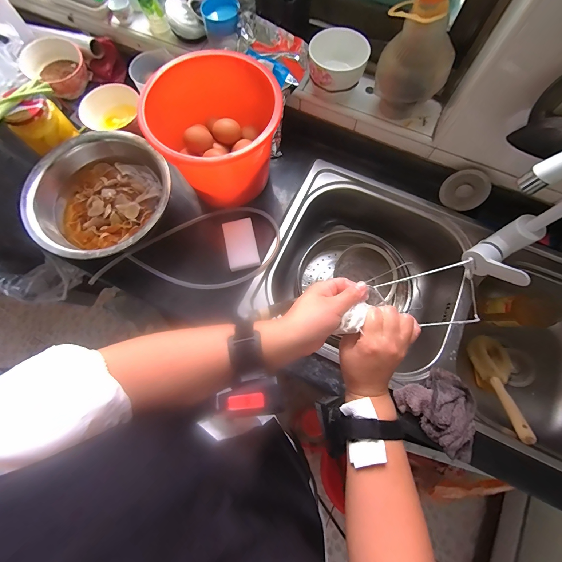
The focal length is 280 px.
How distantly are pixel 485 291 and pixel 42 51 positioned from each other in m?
1.19

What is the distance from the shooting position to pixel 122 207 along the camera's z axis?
560mm

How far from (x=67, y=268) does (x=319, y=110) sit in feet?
2.43

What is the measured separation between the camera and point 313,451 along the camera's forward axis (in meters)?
1.21

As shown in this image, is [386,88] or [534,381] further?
[534,381]

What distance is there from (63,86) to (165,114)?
38.1cm

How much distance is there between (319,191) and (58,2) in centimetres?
75.8

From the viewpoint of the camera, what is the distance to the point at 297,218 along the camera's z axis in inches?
23.62

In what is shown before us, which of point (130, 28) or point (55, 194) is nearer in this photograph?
point (55, 194)

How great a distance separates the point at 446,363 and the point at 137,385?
52.1 cm

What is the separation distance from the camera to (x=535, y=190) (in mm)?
291

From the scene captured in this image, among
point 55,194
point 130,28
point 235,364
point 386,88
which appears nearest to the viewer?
point 235,364

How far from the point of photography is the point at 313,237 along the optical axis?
69.4 cm

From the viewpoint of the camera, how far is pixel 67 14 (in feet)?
2.22

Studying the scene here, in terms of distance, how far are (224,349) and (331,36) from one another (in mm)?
576

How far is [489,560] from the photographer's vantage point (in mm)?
1160

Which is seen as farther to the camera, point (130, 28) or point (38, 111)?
point (130, 28)

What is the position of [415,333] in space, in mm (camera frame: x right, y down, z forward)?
(162, 64, 331)

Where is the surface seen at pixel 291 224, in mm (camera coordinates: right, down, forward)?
(21, -120, 589)

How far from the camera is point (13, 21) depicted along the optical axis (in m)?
0.65

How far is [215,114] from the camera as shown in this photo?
543 millimetres

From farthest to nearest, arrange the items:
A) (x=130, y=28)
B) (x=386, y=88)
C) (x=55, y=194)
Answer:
(x=130, y=28), (x=55, y=194), (x=386, y=88)

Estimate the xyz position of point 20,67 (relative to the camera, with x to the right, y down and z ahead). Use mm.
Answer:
(-611, -501, 650)
